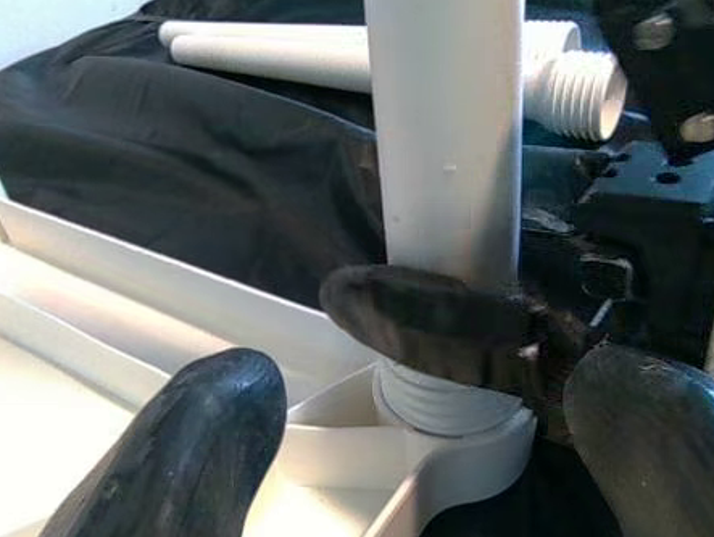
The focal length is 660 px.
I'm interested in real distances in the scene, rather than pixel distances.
1. How far is it from the spot at pixel column 506, row 100 over to the spot at pixel column 60, row 215? A rough figure will do.
30 cm.
2. What's the spatial distance between the spot at pixel column 640, row 295 and the spot at pixel column 240, row 86? A rough figure will do.
33 cm.
3. what depth is the spot at pixel column 36, row 445 at
A rough figure will do.
24 cm.
4. Guess how far the spot at pixel column 149, row 418 is from the lens. A rough figure will do.
8 cm.
